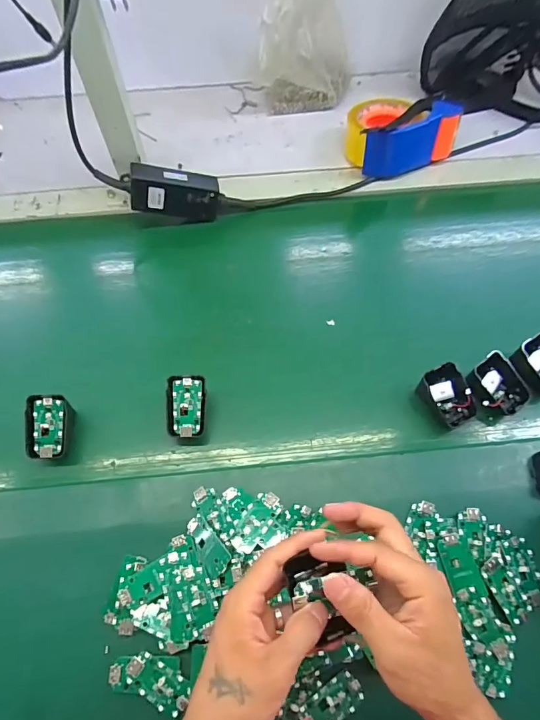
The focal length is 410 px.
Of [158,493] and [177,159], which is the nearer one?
[158,493]

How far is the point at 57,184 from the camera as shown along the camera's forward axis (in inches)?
26.06

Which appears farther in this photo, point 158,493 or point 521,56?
point 521,56

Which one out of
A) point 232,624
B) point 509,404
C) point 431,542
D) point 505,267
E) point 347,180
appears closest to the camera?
point 232,624

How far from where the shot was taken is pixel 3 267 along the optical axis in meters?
0.60

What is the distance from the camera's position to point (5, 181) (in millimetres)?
677

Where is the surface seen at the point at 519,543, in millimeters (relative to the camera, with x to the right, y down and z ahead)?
(255, 191, 387)

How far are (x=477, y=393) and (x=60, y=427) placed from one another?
0.47m

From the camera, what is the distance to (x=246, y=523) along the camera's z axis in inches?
15.21

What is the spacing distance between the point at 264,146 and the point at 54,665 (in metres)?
0.75

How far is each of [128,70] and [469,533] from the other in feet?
2.89

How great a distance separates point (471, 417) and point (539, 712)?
0.934 ft

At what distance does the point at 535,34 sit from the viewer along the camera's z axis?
0.76 metres

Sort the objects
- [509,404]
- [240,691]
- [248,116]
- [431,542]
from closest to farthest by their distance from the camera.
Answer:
[240,691] < [431,542] < [509,404] < [248,116]

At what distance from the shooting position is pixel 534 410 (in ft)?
1.53

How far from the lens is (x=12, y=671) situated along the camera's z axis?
34.4cm

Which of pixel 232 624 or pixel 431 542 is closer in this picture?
pixel 232 624

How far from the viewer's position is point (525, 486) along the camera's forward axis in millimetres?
426

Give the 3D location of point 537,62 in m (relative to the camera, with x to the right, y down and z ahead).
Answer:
(0.447, -0.479, 0.773)

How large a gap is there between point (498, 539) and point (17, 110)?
0.98 m

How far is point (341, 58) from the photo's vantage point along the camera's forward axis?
0.72 metres

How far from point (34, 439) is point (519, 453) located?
535 millimetres

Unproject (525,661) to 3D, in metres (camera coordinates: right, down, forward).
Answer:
(0.240, 0.284, 0.335)
